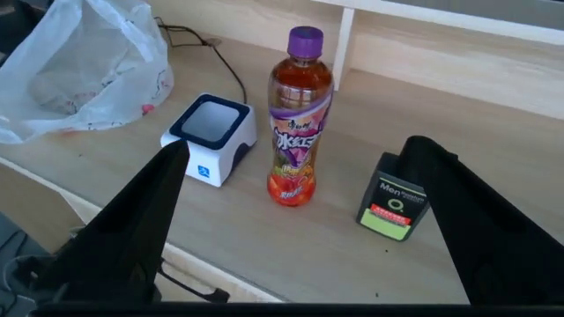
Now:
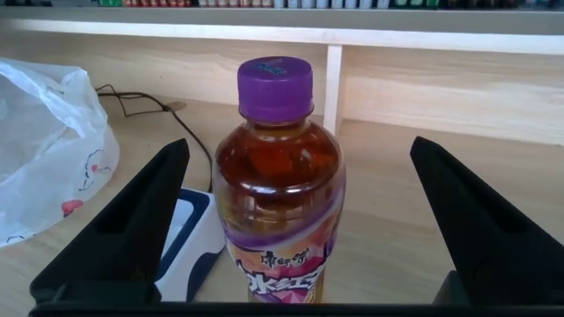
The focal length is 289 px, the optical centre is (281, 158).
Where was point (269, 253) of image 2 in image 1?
[292, 120]
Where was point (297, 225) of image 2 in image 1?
[307, 107]
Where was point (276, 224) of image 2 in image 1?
[297, 105]
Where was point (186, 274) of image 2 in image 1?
[233, 152]
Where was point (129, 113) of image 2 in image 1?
[175, 44]
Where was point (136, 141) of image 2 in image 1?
[183, 68]
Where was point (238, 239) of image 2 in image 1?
[278, 113]
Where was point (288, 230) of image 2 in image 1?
[303, 109]
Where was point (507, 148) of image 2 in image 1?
[472, 105]
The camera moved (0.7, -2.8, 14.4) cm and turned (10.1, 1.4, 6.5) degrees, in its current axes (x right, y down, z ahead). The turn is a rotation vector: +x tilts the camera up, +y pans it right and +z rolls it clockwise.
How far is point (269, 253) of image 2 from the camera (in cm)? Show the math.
Match in image 1: (292, 120)
Lens distortion: small
Without the rotation = (292, 120) rotated by (-10.1, -1.4, -6.5) degrees = (283, 170)
Disparity in y = 170 - 253 = -83 px
Pixels from centre = 170 - 158 = 12 px
Depth = (focal length * move down - pixels from centre * move ahead) / disparity = (289 * (-2.8) - 12 * 14.4) / (-83) = (-809.2 - 172.8) / (-83) = -982 / (-83) = 11.8 cm
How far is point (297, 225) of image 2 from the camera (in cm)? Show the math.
Match in image 1: (307, 107)
Lens distortion: small
Without the rotation = (307, 107) rotated by (-10.1, -1.4, -6.5) degrees = (297, 156)
Disparity in y = 156 - 225 = -69 px
Pixels from centre = 156 - 158 = -2 px
Depth = (focal length * move down - pixels from centre * move ahead) / disparity = (289 * (-2.8) - (-2) * 14.4) / (-69) = (-809.2 - (-28.8)) / (-69) = -780.4 / (-69) = 11.3 cm
